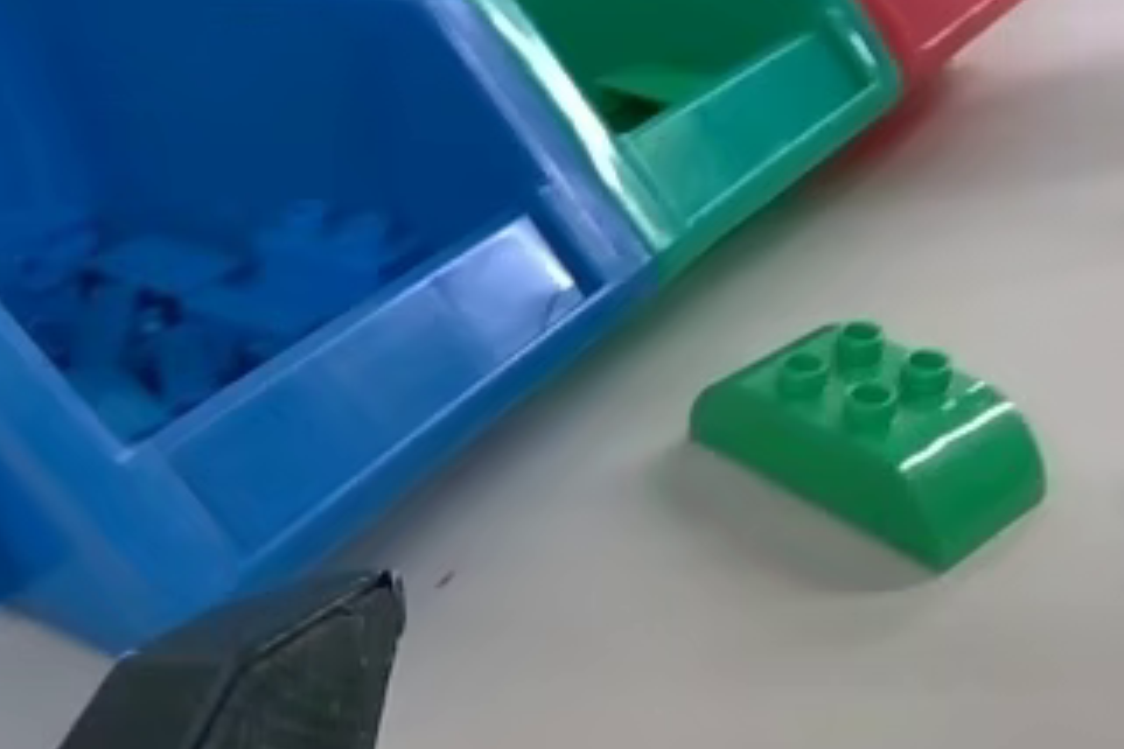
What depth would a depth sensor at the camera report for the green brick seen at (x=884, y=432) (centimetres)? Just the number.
24.3
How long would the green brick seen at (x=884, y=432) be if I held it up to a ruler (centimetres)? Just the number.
5.7
